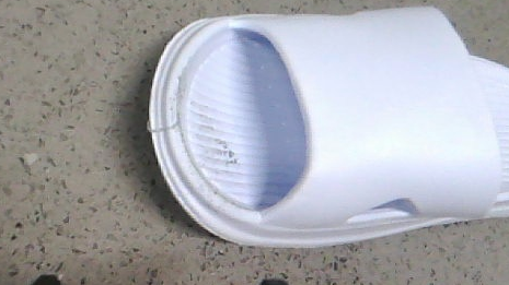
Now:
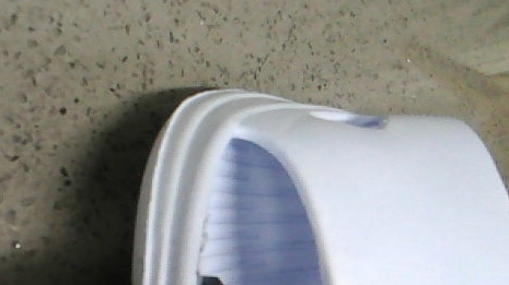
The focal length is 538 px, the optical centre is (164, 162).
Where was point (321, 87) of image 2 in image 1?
hidden
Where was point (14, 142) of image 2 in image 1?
[115, 44]
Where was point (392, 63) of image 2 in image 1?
hidden
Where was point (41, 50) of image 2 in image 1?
out of view
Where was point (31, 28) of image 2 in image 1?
out of view
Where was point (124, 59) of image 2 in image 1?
[183, 5]
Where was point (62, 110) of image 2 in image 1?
[143, 30]
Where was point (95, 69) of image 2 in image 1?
[163, 10]
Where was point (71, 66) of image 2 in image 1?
[148, 7]
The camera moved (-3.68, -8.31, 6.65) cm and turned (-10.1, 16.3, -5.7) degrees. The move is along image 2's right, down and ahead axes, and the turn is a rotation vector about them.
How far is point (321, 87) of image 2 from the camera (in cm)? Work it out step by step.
Same point in image 1: hidden, so can't triangulate
Depth by eye ≈ 21.9 cm
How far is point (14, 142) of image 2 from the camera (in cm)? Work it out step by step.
Same point in image 1: (115, 44)
Lens distortion: small
With the camera's turn undone = (115, 44) rotated by (10.1, -16.3, 5.7) degrees = (-37, -87)
Disparity in y = -87 − 142 = -229 px
Pixels from centre = -87 − 162 = -249 px
Depth = (focal length × move down − pixels from centre × move ahead) / disparity = (538 × (-8.31) − (-249) × 6.65) / (-229) = (-4470.78 − (-1655.85)) / (-229) = -2814.93 / (-229) = 12.3 cm
